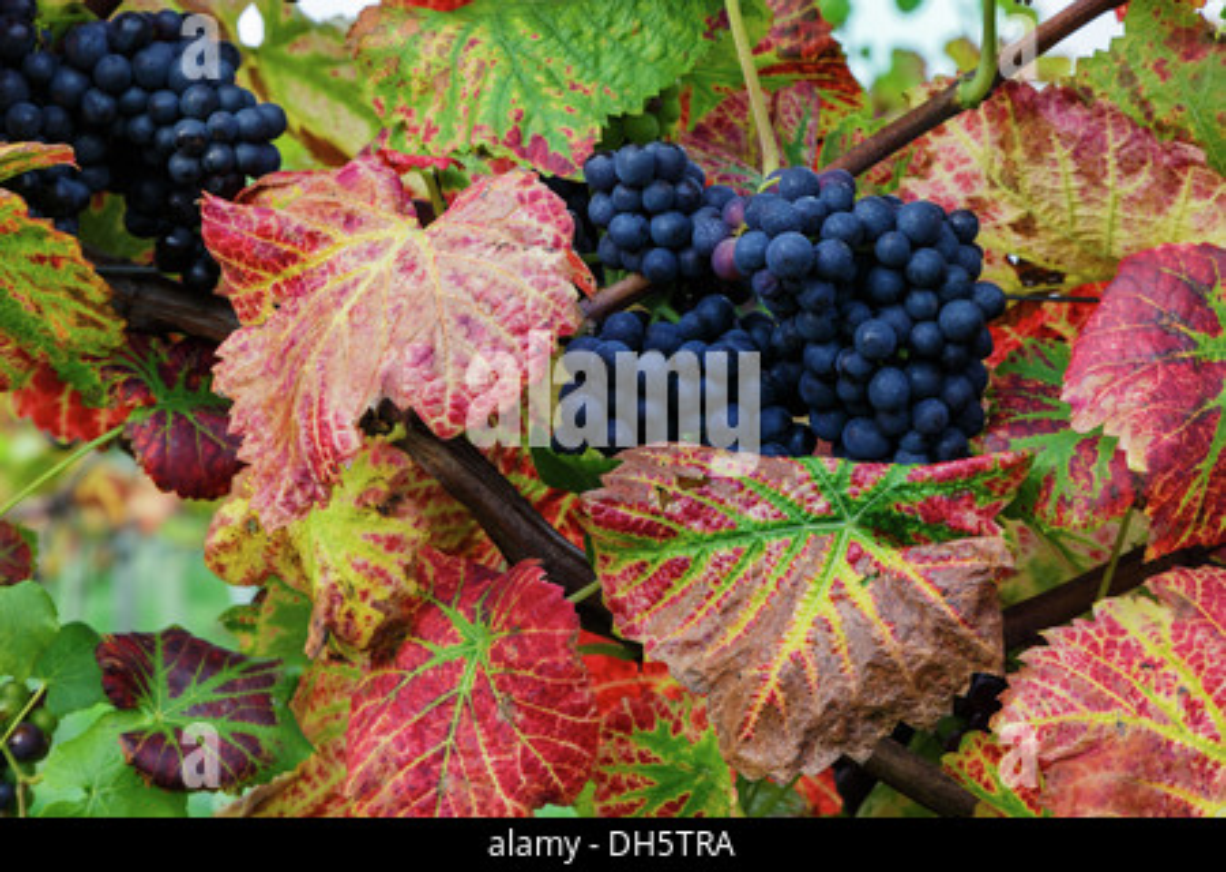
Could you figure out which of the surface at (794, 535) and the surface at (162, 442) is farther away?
The surface at (162, 442)
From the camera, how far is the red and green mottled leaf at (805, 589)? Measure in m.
Roughly 0.636 m
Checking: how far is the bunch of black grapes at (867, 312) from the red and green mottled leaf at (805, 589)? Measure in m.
Roughly 0.098 m
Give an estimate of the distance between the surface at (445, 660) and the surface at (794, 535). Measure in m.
Roughly 0.142 m
